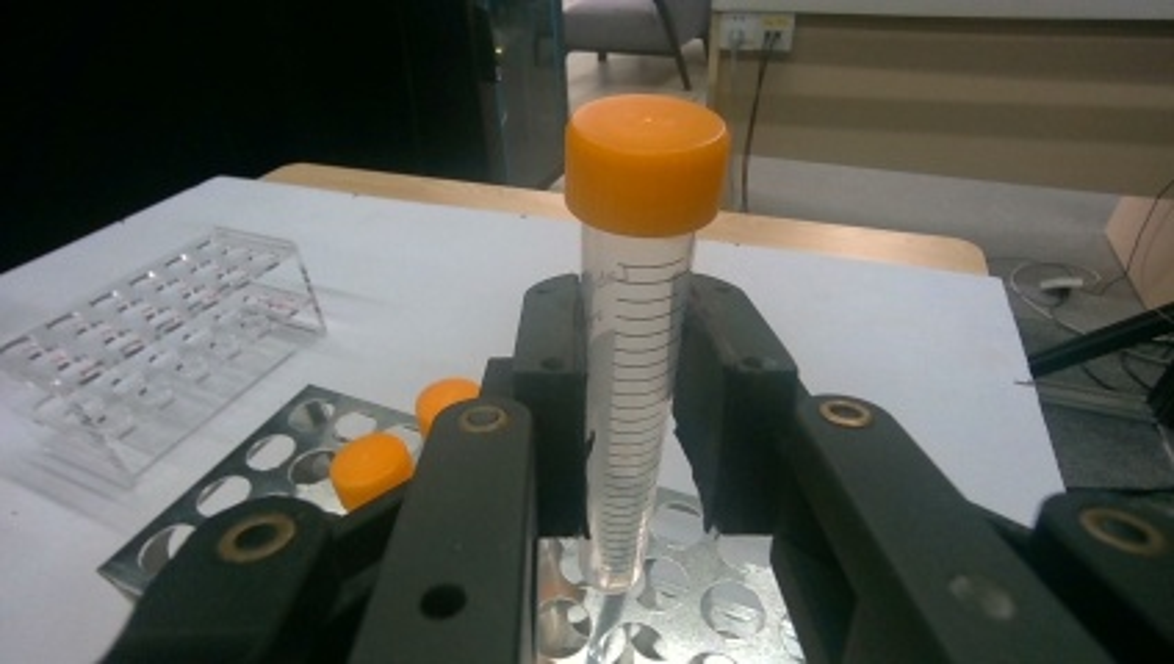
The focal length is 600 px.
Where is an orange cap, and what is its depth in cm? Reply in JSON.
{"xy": [372, 466], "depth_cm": 15.8}
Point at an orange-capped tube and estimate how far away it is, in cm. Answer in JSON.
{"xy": [646, 142], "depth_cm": 7.0}
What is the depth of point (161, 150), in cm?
119.8
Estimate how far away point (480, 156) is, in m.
1.699
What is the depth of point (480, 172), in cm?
172.6
